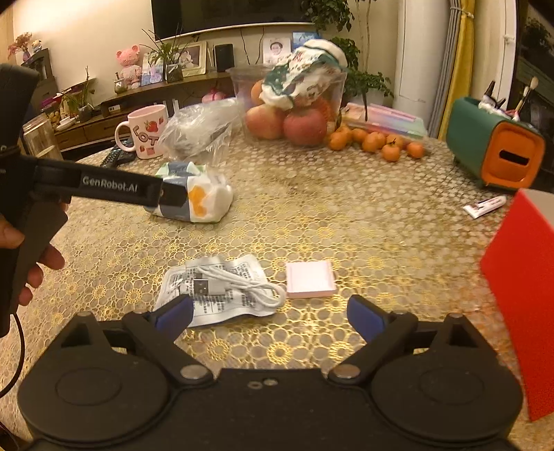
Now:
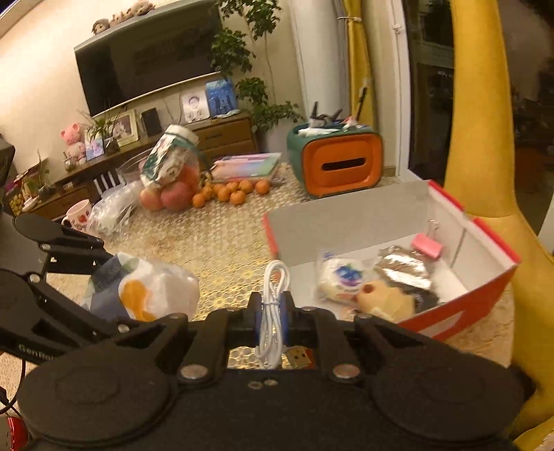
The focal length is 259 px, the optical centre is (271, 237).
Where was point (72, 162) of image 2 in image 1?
[124, 85]
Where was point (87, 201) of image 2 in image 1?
[163, 106]
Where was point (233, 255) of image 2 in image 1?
[420, 229]
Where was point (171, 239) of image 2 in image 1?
[308, 180]
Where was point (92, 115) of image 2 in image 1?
[157, 39]
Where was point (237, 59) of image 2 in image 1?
[336, 15]
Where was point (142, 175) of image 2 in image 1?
[263, 88]
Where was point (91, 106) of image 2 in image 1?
[157, 29]
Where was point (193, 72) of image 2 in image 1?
[282, 17]
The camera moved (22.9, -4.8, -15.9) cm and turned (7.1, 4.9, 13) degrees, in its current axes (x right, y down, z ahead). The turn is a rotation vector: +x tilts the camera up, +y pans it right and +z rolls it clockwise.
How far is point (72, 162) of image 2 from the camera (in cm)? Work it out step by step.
In image 1: (124, 85)
Lens distortion: too large to triangulate
Estimated depth ≈ 169.1 cm
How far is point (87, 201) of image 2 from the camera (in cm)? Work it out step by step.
In image 1: (163, 106)
Lens distortion: too large to triangulate
Estimated depth ≈ 61.6 cm
